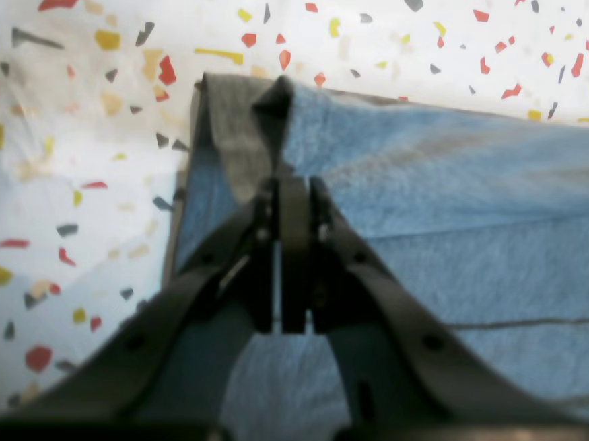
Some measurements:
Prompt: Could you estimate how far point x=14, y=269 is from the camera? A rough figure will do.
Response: about 8 inches

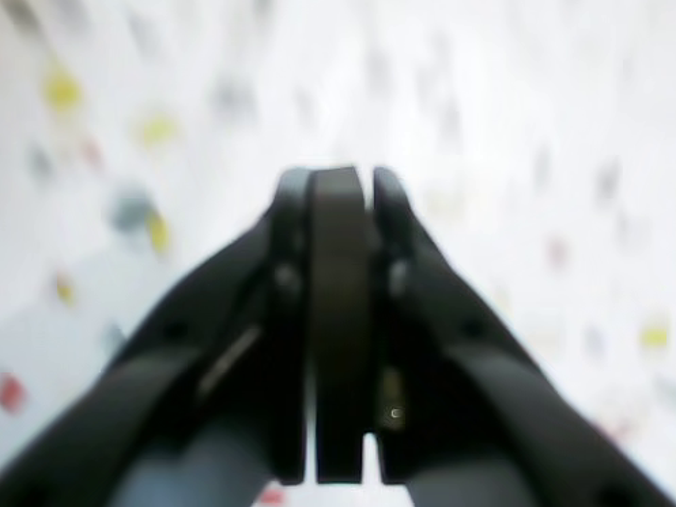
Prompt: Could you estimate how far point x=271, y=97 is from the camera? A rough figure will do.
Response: about 8 inches

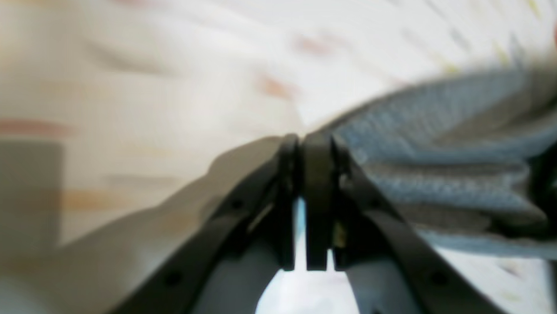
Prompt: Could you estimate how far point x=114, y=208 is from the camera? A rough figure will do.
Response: about 4 inches

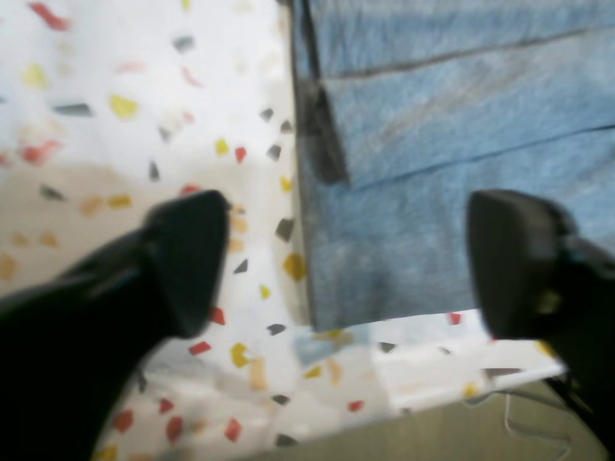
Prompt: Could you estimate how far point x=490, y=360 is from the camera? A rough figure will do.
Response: about 7 inches

